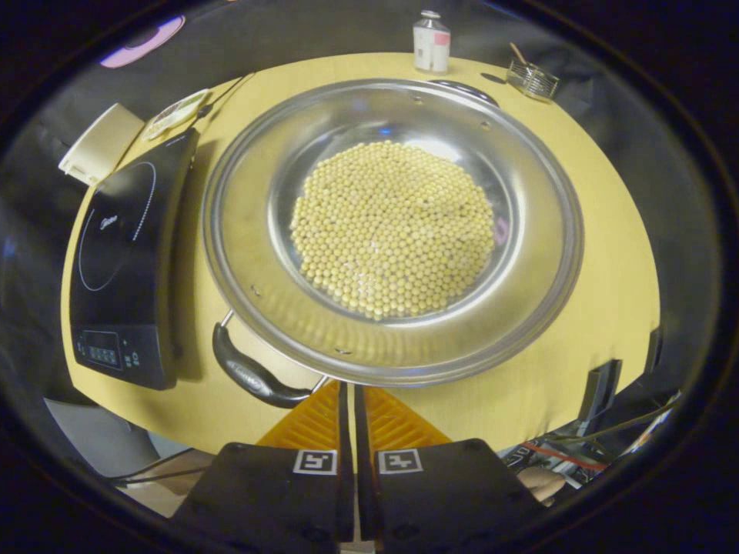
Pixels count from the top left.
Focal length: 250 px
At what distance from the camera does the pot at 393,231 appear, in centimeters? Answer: 20.4 cm
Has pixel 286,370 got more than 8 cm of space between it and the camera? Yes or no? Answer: Yes
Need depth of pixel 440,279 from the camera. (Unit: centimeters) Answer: 19.6 cm
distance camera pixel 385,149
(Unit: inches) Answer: 8.5 in
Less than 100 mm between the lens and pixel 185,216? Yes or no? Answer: No
